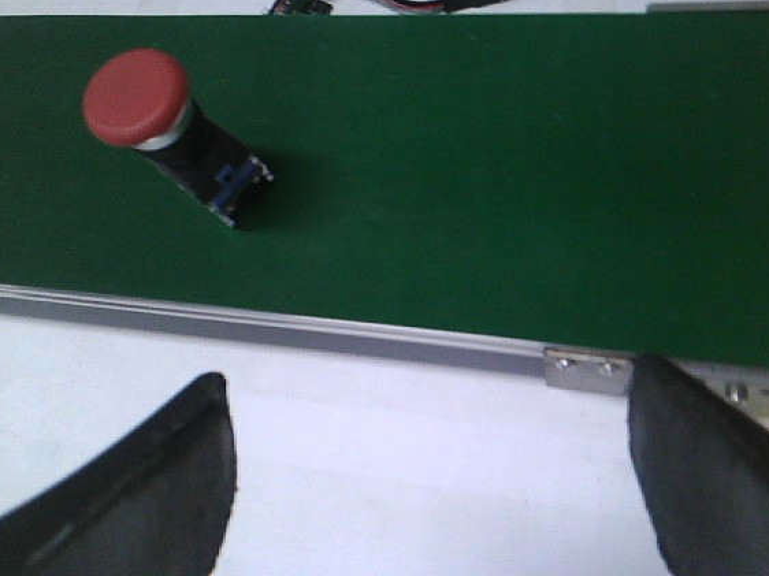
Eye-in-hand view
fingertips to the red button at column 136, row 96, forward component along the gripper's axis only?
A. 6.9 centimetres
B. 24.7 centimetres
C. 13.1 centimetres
C. 13.1 centimetres
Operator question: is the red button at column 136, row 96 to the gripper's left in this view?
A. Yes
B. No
A. Yes
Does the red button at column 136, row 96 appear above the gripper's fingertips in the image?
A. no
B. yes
B. yes
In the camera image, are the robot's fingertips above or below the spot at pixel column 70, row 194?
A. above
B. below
B. below
